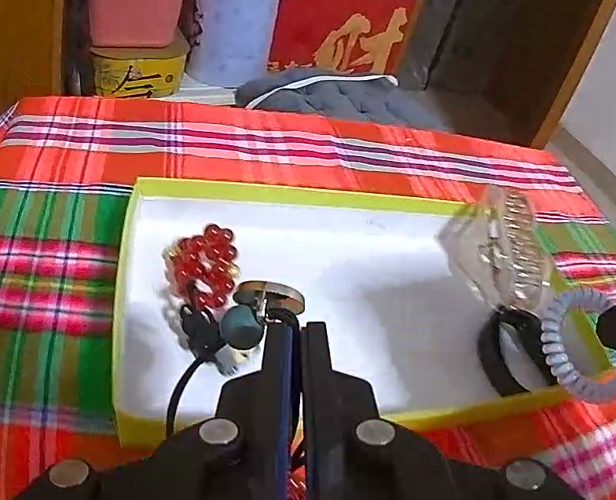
I need to know: is the spot at pixel (61, 432) nearer the camera than the spot at pixel (324, 264) is?

yes

Depth of the spot at pixel (445, 469) from the viewer? Give it in centimeters.

It's 6.8 centimetres away.

I want to know how far the spot at pixel (386, 43) is from the camera. Give it in centimeters.

121.8 centimetres.

How far does the spot at pixel (176, 301) lie from the point of view of this shot? Give it in centimeters.

Close to 25.2 centimetres.

